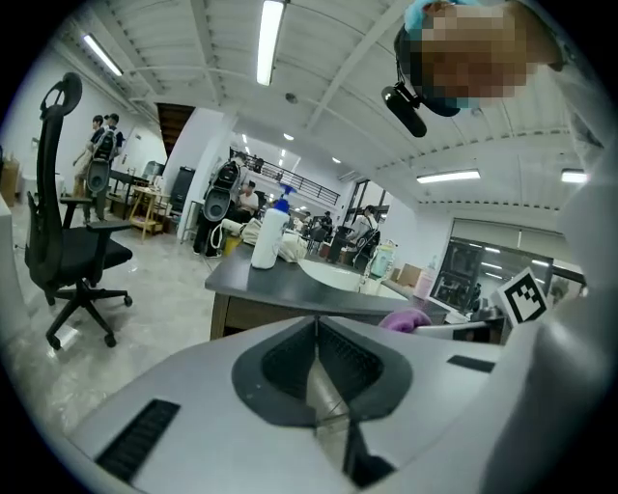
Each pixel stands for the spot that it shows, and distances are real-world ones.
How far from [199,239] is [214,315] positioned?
2.330 meters

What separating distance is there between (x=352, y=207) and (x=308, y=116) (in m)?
4.182

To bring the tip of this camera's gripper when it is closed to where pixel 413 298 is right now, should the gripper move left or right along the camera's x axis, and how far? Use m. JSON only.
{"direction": "right", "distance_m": 0.380}

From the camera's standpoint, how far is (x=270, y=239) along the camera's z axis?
0.263 m

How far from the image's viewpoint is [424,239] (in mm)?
3456

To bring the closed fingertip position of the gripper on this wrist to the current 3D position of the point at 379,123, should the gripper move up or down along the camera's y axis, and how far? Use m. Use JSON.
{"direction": "up", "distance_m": 2.012}

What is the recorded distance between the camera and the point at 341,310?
0.224 metres

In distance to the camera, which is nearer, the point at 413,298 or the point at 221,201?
the point at 413,298

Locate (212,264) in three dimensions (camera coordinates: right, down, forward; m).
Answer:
(-1.349, 0.249, 1.770)

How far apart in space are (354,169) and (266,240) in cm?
353.2

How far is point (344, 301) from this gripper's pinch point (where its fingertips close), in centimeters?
15.8

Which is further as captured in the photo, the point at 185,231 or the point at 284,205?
the point at 185,231

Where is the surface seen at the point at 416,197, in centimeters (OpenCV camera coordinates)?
(299.6, -141.4, 352.2)

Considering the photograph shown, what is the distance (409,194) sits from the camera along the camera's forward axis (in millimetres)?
3552

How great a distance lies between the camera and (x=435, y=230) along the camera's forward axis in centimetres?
324.2

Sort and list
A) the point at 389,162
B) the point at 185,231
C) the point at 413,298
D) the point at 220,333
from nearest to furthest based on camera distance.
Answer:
the point at 220,333 < the point at 413,298 < the point at 185,231 < the point at 389,162

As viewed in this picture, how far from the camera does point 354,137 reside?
7.678 feet

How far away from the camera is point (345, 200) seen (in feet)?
19.229

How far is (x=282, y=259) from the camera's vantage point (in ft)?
1.315

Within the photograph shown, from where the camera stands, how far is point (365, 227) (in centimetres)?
212.5

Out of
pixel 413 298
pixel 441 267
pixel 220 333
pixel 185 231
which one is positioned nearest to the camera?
pixel 220 333

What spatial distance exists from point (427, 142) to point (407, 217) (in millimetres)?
2747

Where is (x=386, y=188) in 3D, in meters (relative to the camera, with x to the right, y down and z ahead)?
(1.927, -1.495, 3.360)

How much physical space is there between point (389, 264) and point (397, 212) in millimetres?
4573

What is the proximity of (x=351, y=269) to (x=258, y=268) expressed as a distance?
560 mm

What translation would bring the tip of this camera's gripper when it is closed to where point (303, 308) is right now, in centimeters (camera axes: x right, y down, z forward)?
(-1.9, 3.7, 9.3)
